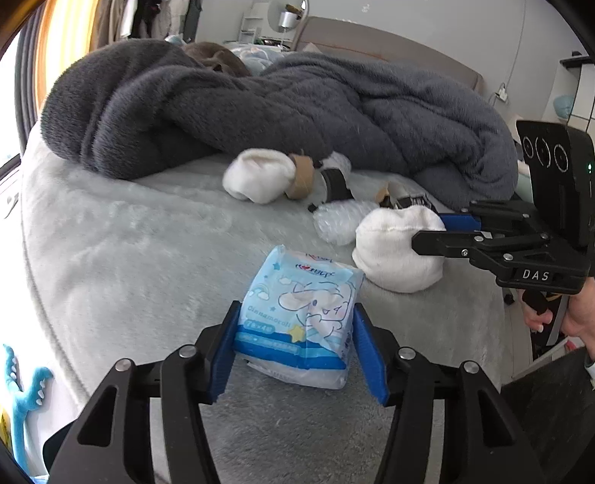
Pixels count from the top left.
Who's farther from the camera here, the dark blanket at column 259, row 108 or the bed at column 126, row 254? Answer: The dark blanket is further.
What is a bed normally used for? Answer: Sleeping or resting
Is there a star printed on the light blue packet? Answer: Yes, a yellow star.
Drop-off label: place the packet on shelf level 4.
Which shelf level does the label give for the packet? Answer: The label gives shelf level 4.
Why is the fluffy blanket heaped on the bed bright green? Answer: The fluffy blanket is not bright green; it is dark grey.
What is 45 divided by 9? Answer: Five
